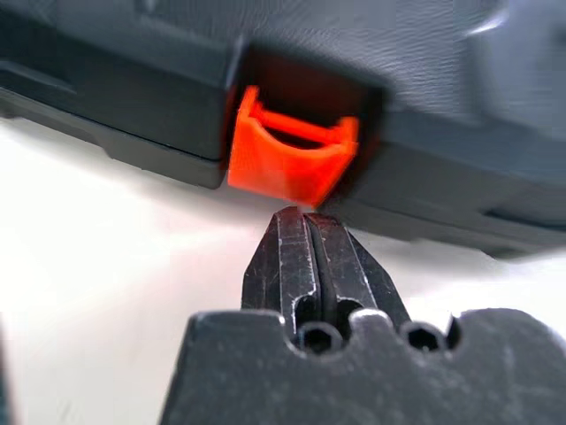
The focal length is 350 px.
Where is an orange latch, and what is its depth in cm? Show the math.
Position in the image: (270, 167)
Endpoints: (234, 133), (345, 168)
Span in pixels = √((345 - 234)² + (168 - 133)²) = 116 px
Actual span ≈ 2.8 cm
Distance from the camera = focal length · actual span / span in pixels = 350 · 2.8 / 116 = 8.4 cm
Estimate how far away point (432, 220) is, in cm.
10.4
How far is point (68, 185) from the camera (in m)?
0.12
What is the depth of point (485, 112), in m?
0.08
